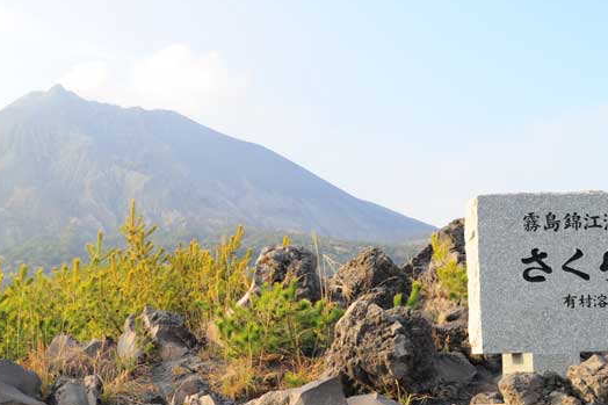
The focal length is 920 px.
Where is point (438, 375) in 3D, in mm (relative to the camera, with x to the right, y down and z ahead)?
(1052, 1370, 7240)

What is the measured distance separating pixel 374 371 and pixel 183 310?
10.3ft

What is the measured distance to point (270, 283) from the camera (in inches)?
360

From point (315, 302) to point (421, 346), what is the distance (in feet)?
6.92

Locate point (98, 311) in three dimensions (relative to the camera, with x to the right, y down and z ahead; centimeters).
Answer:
(-207, 110, 904)

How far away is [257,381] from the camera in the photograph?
729 cm

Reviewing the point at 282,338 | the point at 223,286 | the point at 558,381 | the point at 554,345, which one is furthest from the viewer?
the point at 223,286

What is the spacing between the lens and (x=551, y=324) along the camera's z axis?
20.4ft

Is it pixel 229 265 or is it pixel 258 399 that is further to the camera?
pixel 229 265

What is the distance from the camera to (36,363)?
25.1 feet

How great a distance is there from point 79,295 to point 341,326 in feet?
10.8

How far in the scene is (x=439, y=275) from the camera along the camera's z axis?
9.11 m

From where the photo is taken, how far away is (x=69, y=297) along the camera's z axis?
9390 mm

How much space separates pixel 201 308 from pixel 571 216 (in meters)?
4.23

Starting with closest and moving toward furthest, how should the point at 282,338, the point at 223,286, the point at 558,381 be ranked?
1. the point at 558,381
2. the point at 282,338
3. the point at 223,286

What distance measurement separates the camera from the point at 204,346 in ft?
27.7

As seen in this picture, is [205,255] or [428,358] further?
[205,255]

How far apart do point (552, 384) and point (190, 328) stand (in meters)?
4.65

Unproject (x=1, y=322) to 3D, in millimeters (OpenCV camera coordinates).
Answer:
(-2845, 1123, 8392)

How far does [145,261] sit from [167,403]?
3101mm

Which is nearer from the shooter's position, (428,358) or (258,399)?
(258,399)

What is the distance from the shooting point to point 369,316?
279 inches

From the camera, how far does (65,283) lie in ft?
31.7
